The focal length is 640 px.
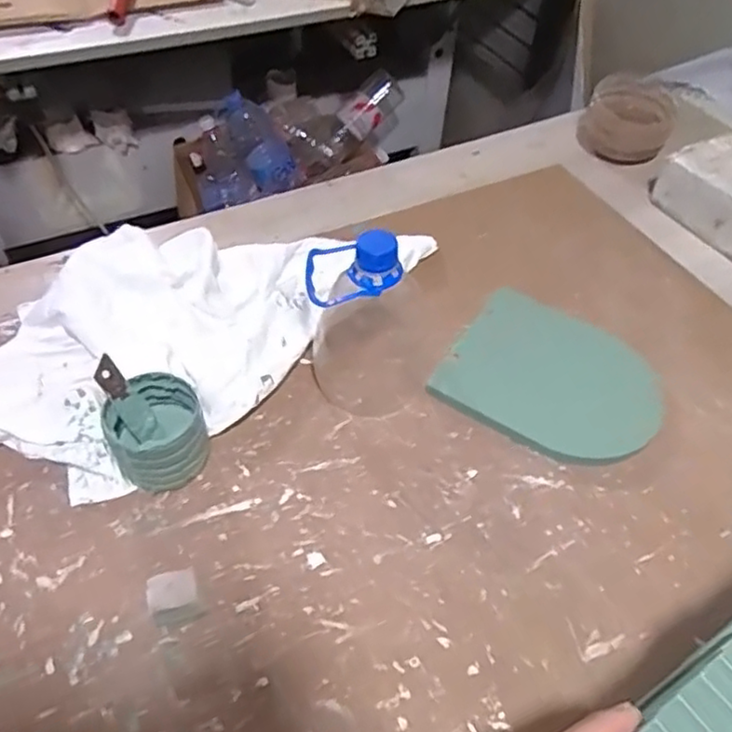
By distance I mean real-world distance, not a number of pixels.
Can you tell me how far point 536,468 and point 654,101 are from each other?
1.752 ft

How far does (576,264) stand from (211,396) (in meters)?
0.39

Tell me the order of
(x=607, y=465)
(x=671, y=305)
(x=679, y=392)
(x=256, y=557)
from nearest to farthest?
(x=256, y=557) → (x=607, y=465) → (x=679, y=392) → (x=671, y=305)

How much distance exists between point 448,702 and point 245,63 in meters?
1.56

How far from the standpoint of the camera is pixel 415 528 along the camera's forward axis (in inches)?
18.17

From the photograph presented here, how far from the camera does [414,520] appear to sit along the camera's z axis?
1.529 feet

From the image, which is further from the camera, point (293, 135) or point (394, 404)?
point (293, 135)

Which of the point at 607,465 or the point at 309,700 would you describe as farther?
the point at 607,465

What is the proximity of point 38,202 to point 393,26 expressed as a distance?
0.97 m

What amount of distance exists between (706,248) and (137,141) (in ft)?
4.27

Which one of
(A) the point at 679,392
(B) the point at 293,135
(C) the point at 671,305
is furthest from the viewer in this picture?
(B) the point at 293,135

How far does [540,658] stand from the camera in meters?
0.41

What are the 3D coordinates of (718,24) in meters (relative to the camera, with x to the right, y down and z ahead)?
(0.641, -0.620, 1.171)

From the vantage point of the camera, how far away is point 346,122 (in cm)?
152.3

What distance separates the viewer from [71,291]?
540 mm

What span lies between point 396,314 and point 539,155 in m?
0.34

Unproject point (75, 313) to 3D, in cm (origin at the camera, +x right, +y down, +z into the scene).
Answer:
(-24.1, -4.4, 53.5)

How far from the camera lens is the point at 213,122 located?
145.3cm

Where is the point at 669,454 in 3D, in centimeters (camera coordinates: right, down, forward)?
(24.0, 7.0, 50.9)

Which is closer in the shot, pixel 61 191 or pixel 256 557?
pixel 256 557

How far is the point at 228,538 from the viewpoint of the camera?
1.486ft

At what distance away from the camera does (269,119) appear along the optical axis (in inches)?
60.16

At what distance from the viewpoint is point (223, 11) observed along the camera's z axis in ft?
3.65
